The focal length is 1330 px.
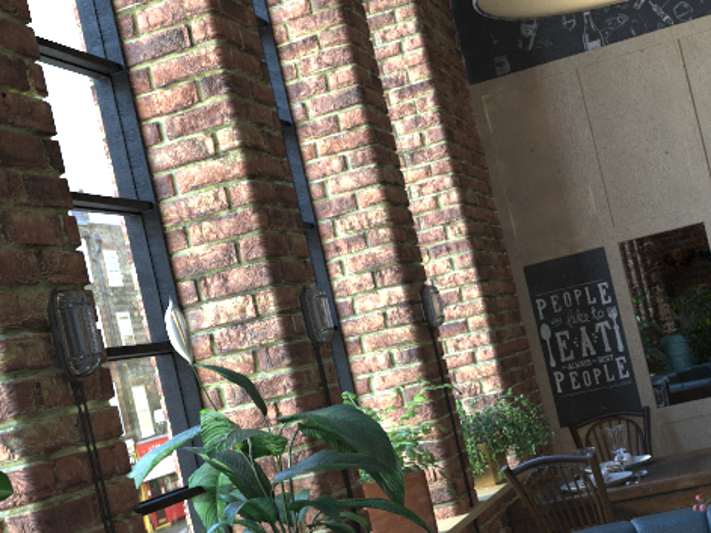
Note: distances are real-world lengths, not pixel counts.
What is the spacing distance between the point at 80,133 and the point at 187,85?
31cm

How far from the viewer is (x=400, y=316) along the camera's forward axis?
14.0 ft

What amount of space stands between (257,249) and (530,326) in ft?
10.6

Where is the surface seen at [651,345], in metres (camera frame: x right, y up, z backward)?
(1.33, -0.36, -6.03)

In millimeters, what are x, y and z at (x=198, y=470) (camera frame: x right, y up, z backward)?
(-357, -464, -2998)

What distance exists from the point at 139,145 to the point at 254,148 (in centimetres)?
28

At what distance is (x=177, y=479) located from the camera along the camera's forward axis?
3.03 m

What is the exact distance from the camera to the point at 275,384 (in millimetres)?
3109

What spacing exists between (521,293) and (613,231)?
0.50 m

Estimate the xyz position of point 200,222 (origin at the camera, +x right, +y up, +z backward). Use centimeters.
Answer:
(-37, 10, -317)

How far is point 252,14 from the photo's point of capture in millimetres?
3442

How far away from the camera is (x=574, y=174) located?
20.1 feet

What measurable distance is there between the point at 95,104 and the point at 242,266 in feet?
1.67

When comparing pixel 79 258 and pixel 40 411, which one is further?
pixel 79 258

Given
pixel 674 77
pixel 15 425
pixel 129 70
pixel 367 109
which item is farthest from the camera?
pixel 674 77

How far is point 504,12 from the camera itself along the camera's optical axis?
2281 millimetres

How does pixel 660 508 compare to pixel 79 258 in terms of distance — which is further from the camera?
pixel 660 508

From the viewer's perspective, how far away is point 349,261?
4332 millimetres

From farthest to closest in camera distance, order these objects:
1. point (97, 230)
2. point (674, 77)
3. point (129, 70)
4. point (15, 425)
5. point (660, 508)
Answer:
point (674, 77)
point (660, 508)
point (129, 70)
point (97, 230)
point (15, 425)

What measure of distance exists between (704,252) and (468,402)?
135 cm

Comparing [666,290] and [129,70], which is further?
[666,290]

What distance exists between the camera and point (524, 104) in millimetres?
6205

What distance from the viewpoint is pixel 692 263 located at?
236 inches
